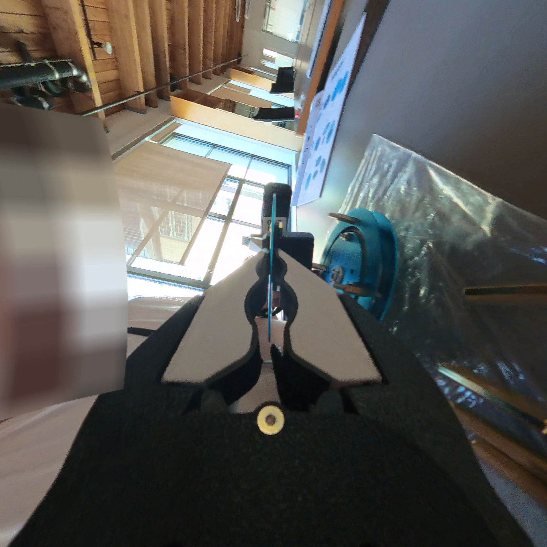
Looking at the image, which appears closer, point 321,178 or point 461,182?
point 461,182

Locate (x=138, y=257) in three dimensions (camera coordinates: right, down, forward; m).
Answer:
(-1.296, -0.149, 2.204)

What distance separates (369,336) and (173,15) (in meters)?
7.41

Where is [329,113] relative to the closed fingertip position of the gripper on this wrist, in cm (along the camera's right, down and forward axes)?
(11.3, -30.6, 30.9)

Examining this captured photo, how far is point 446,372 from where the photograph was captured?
0.11 metres

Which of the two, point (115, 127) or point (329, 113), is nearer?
point (329, 113)

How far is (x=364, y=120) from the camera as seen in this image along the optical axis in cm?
28.4

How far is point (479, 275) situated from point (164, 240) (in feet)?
8.39

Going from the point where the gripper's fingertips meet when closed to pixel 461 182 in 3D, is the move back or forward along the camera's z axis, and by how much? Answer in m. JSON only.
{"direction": "back", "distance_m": 0.026}

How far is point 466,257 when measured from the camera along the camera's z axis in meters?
0.12

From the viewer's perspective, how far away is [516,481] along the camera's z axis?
0.254 ft

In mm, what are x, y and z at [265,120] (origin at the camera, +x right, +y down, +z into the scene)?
(-51, -929, 1397)

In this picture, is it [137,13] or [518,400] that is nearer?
[518,400]

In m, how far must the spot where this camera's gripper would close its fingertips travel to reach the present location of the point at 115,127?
4.64

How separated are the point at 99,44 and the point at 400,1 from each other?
15.207ft

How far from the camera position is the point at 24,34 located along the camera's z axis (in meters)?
2.29

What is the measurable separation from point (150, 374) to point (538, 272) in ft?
0.45

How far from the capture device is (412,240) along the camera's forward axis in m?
0.16

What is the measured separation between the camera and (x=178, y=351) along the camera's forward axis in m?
0.07

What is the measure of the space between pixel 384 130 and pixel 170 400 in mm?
279

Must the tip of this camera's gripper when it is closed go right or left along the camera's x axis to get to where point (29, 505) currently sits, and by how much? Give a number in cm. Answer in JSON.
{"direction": "left", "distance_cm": 20.5}

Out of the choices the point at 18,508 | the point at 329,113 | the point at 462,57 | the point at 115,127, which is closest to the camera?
the point at 462,57

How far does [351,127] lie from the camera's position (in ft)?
1.07

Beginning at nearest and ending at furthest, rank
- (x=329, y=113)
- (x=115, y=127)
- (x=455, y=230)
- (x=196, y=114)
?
(x=455, y=230) → (x=329, y=113) → (x=115, y=127) → (x=196, y=114)

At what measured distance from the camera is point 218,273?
2476 mm

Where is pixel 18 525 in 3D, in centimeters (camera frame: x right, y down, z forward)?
(-20.6, 20.3, 18.5)

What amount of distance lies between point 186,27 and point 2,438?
726.7 cm
